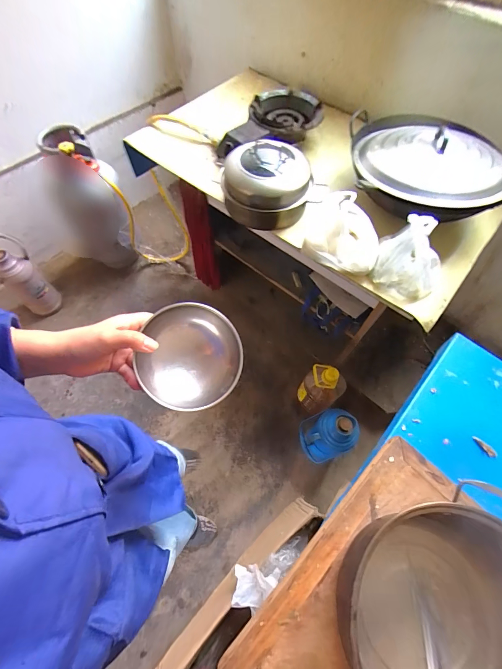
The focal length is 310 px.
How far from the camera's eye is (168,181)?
4.159ft

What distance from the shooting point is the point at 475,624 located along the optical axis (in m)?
0.419

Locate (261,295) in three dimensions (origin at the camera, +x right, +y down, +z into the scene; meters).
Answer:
(0.050, -0.193, 1.503)

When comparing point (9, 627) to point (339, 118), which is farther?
point (339, 118)

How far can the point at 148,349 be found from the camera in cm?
38.2

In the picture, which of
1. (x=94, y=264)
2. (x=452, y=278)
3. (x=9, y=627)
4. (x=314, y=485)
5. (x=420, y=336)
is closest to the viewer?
(x=9, y=627)

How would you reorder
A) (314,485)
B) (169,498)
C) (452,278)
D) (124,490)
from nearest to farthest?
(124,490), (169,498), (452,278), (314,485)

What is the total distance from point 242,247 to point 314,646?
43.99 inches

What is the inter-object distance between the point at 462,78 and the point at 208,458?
1.642 m

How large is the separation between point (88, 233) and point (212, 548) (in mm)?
1482

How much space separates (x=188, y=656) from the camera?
0.751 meters

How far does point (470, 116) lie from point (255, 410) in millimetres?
1390

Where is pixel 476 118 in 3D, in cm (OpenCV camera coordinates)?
(78.9, -75.4, 106.9)

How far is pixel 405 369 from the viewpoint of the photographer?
1.295m

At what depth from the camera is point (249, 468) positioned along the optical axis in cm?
124.1

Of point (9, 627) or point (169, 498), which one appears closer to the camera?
point (9, 627)

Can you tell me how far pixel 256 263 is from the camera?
3.911ft

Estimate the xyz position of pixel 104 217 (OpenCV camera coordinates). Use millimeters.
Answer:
(-669, -534, 1399)

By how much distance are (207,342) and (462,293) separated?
1357mm

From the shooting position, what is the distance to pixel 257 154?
832 mm

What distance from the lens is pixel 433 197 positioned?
29.27 inches

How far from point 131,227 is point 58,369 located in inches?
48.54

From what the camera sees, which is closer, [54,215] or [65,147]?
[65,147]
